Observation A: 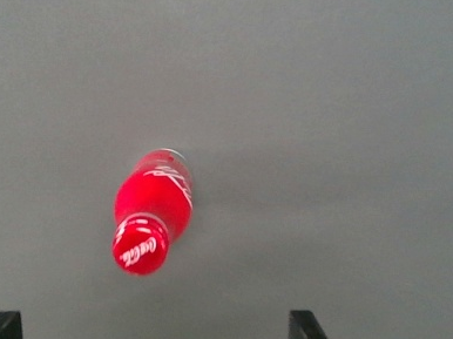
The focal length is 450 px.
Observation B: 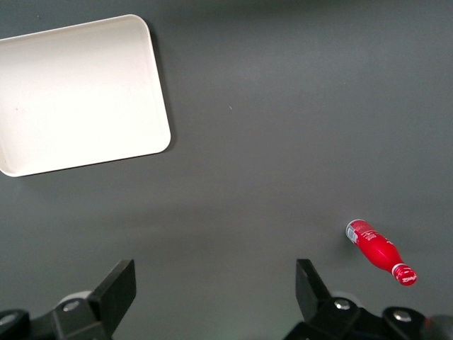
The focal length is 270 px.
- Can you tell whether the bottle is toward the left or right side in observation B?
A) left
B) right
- B
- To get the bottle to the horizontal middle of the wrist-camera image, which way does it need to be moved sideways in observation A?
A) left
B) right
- B
